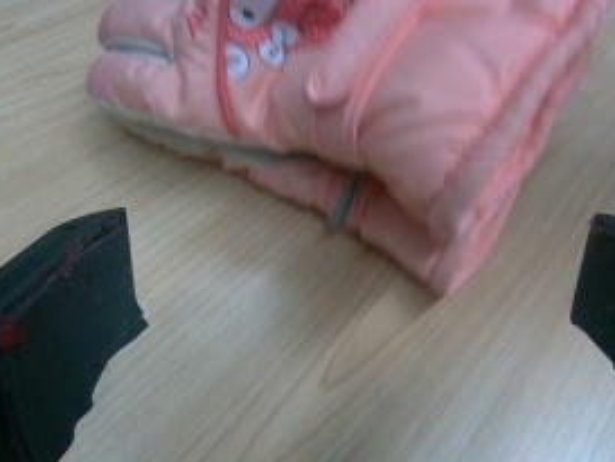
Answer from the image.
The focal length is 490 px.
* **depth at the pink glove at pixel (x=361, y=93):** 17cm
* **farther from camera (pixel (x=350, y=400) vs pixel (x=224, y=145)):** Pixel (x=224, y=145)
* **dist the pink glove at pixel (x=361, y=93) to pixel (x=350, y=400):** 10cm
